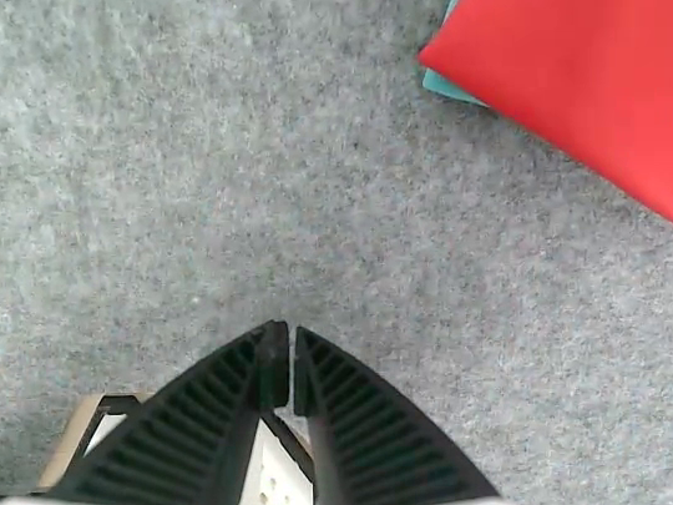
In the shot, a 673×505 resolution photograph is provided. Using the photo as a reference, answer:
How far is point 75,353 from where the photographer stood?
0.23 m

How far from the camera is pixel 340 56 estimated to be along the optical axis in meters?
0.19

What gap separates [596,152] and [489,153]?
41 millimetres

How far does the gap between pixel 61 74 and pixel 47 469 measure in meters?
0.17

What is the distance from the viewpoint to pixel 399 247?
0.22 meters

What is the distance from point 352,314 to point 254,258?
0.05 m

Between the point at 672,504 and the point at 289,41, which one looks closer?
the point at 289,41

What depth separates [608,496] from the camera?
0.27 m

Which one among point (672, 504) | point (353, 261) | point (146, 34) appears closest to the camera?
point (146, 34)

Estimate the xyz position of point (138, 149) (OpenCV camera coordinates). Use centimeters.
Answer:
(-7.1, -3.7, 20.1)

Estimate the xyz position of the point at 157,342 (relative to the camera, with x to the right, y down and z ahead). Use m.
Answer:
(-0.073, 0.037, 0.229)

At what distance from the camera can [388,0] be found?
18.7 centimetres

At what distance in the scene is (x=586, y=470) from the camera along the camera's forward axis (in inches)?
10.28

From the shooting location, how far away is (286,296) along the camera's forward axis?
0.22 metres

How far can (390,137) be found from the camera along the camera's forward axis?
204mm

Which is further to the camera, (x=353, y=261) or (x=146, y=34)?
(x=353, y=261)

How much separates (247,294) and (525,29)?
13.5 cm

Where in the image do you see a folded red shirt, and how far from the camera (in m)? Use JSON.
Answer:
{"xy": [602, 60], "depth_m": 0.165}
